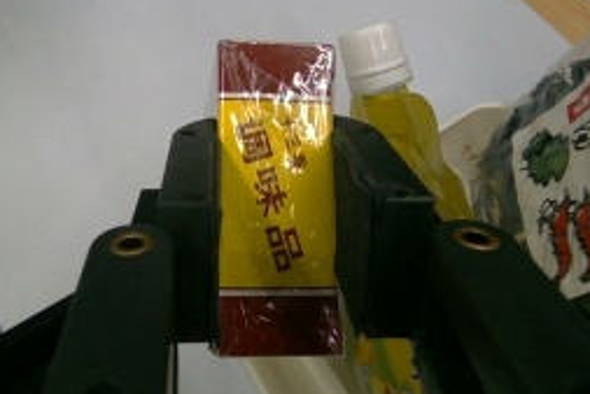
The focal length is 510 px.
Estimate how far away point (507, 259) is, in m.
0.07
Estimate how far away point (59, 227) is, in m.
0.34
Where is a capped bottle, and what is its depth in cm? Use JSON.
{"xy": [381, 82], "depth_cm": 16.3}
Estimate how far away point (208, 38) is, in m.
0.40
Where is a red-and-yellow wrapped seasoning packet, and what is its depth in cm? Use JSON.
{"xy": [276, 194], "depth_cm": 9.7}
